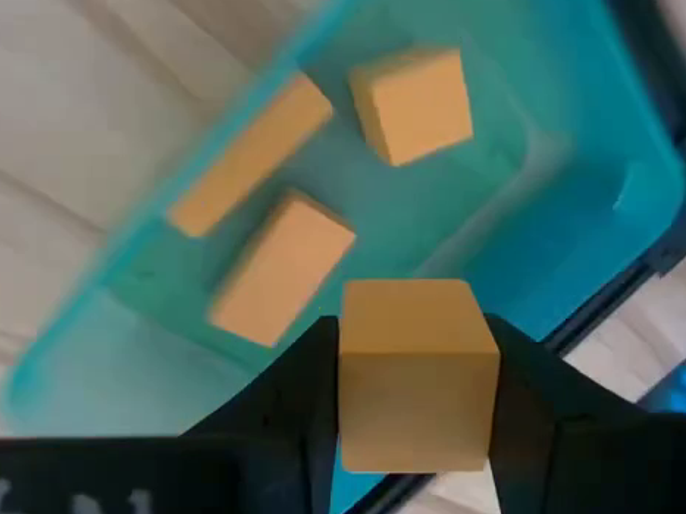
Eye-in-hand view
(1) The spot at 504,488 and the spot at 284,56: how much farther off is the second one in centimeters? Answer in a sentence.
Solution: Relative to the spot at 504,488, the spot at 284,56 is further back by 9.8 centimetres.
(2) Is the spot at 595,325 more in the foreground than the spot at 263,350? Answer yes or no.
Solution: No.
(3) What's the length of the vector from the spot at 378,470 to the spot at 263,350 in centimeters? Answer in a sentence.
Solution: The actual distance between the spot at 378,470 and the spot at 263,350 is close to 15.3 centimetres.
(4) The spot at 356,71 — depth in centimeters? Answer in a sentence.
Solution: Measured from the camera, the spot at 356,71 is 18.1 centimetres away.
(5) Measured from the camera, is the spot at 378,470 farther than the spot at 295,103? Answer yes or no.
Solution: No.
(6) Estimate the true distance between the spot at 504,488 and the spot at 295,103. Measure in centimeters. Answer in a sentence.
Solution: Going straight from the spot at 504,488 to the spot at 295,103 covers 12.0 centimetres.
